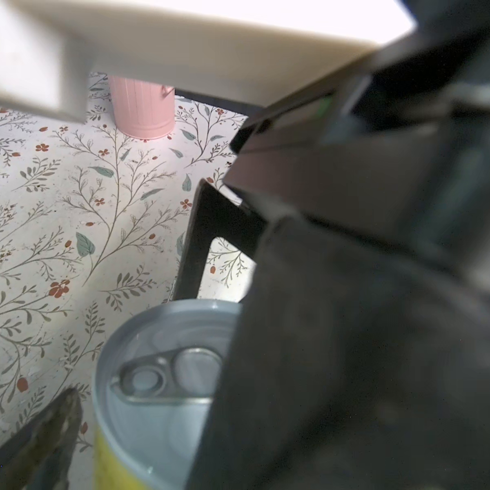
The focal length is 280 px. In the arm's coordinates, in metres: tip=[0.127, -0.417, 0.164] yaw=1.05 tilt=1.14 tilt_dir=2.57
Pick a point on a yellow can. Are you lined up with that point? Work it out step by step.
Yellow can: pixel (156, 371)
Spot straight below the gripper: (190, 445)
Offset right in the picture: about -0.018 m
Offset up in the picture: about 0.002 m
Picture right, in the arm's axes = (cos(yaw), sin(yaw)) = (cos(1.05), sin(1.05)) = (0.498, 0.867)
Picture up, in the arm's axes = (-sin(yaw), cos(yaw)) = (-0.867, 0.498)
Move = offset right * picture right + offset up * picture up = -0.018 * (0.498, 0.867) + 0.002 * (-0.867, 0.498) = (-0.011, -0.015) m
Goal = tip + move = (0.127, -0.417) + (-0.011, -0.015) = (0.116, -0.432) m
Length of the move = sqrt((-0.011)^2 + (-0.015)^2) = 0.019 m
Lined up (within 0.02 m)? 0.019 < 0.02, so yes
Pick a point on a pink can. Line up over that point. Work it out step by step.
Pink can: pixel (148, 113)
Spot straight below the gripper: (190, 445)
Offset right in the picture: about -0.079 m
Offset up in the picture: about 0.348 m
Picture right, in the arm's axes = (cos(yaw), sin(yaw)) = (cos(1.05), sin(1.05)) = (0.498, 0.867)
Picture up, in the arm's axes = (-sin(yaw), cos(yaw)) = (-0.867, 0.498)
Move = offset right * picture right + offset up * picture up = -0.079 * (0.498, 0.867) + 0.348 * (-0.867, 0.498) = (-0.341, 0.105) m
Goal = tip + move = (0.127, -0.417) + (-0.341, 0.105) = (-0.214, -0.312) m
Length of the move = sqrt((-0.341)^2 + 0.105^2) = 0.357 m
Lined up already (within 0.02 m)? 0.357 >= 0.02, so no
